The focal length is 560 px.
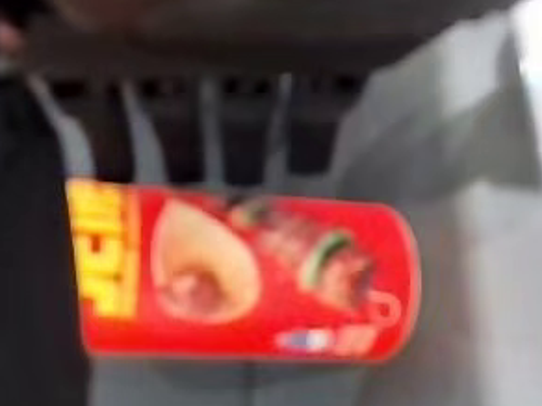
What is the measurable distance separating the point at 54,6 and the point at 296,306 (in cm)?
14.2

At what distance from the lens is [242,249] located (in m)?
0.183

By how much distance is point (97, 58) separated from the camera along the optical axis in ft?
0.227

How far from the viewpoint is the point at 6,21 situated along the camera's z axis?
0.191ft

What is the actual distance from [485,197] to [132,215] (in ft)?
0.387

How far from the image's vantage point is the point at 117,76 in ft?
0.252

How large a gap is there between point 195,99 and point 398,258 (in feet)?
0.409

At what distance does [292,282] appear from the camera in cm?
18.4

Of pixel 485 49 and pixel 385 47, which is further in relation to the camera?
pixel 485 49

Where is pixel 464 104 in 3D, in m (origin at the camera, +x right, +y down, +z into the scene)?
(0.069, -0.035, 0.207)

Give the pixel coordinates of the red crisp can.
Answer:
(244, 275)

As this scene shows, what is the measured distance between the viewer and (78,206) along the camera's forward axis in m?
0.171

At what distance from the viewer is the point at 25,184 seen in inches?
2.70

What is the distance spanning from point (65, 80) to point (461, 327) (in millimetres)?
167

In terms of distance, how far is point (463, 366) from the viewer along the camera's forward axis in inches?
7.89

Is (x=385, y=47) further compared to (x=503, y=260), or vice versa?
(x=503, y=260)

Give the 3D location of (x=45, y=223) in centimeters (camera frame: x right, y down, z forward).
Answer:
(-3.1, 0.3, 7.4)
